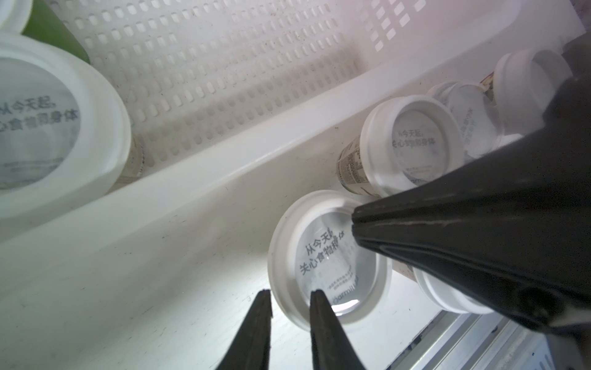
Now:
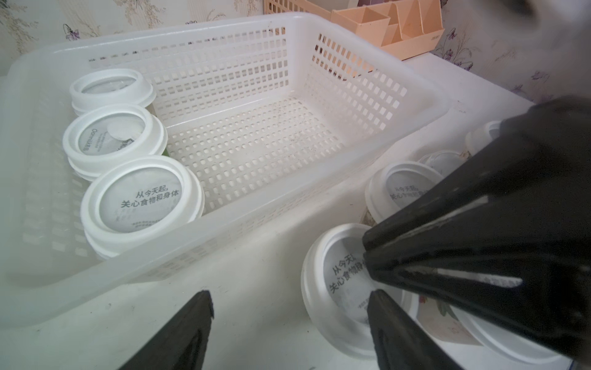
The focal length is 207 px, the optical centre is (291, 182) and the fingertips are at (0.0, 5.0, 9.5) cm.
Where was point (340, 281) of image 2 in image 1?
[313, 263]
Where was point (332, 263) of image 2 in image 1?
[306, 240]
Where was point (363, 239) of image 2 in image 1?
[352, 216]
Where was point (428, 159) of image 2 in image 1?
[448, 91]
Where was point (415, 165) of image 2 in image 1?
[432, 103]
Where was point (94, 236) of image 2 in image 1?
out of view
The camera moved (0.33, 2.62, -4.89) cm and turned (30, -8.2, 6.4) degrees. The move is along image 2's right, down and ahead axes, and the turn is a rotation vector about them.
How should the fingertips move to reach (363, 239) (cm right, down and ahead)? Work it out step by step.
Match in image 1: (352, 216)
Lens distortion: small
With the camera's turn undone = (352, 216) rotated by (-30, 8.2, -6.4) degrees = (421, 346)
Shift in y = 346 − 239 = 107 px
Pixels from centre = 346 − 182 = 164 px
Depth = (focal length × move down − pixels from centre × move ahead) / shift = (207 × 2.62 − 164 × (-4.89)) / 107 = (542.34 − (-801.96)) / 107 = 1344.3 / 107 = 12.6 cm
Right of the camera ≈ 4.4 cm
Down from the camera ≈ 3.2 cm
Offset = (right, down, depth) − fingertips = (4.4, 3.2, 12.6) − (0.0, 5.0, 9.5) = (4.4, -1.8, 3.1) cm
Would closing now pinch that exact spot? no
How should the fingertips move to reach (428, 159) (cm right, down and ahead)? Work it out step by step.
Match in image 1: (448, 91)
Lens distortion: small, but non-square pixels can throw off triangulation
Depth ≈ 21.6 cm
Right of the camera ≈ 14.3 cm
Down from the camera ≈ -2.2 cm
Offset = (right, down, depth) − fingertips = (14.3, -2.2, 21.6) − (0.0, 5.0, 9.5) = (14.3, -7.2, 12.1) cm
Would closing now pinch that exact spot? no
